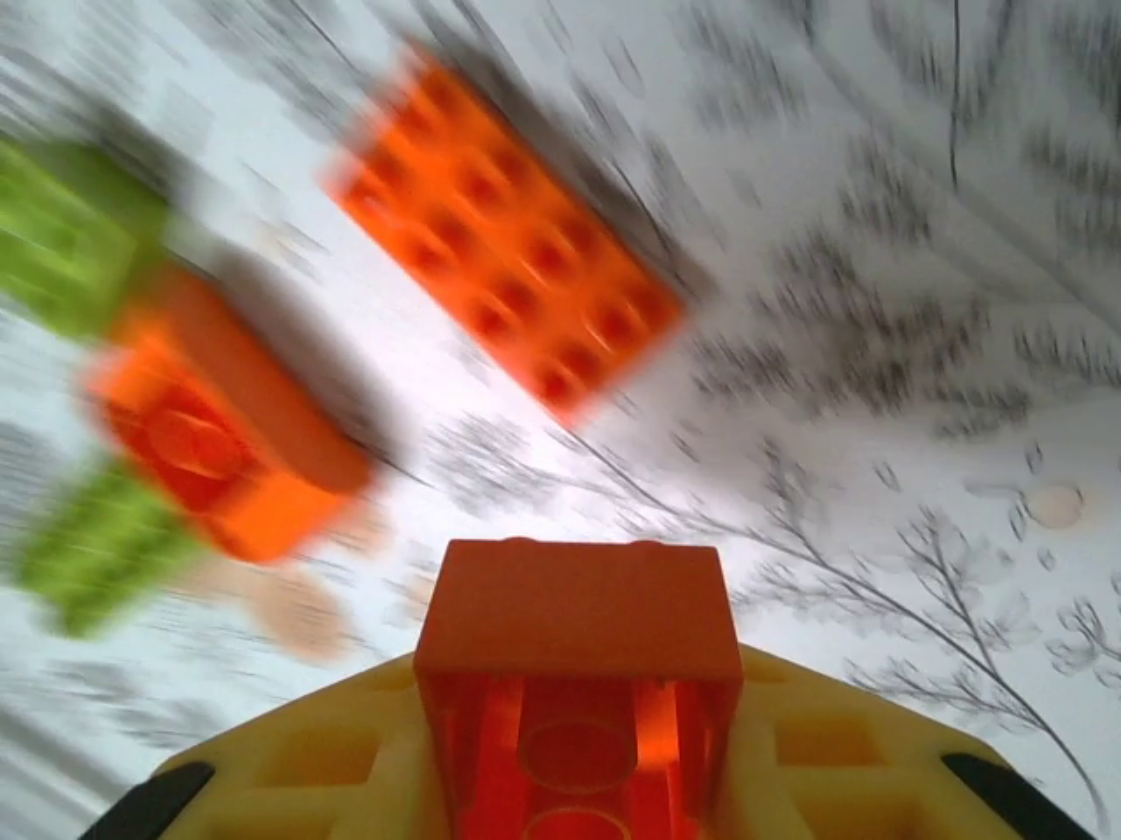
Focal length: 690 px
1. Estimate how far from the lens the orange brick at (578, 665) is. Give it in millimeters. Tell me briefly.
66 mm.
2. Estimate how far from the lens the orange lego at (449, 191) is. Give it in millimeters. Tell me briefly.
120 mm.
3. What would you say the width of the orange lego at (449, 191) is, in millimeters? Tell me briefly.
Something like 31 mm.
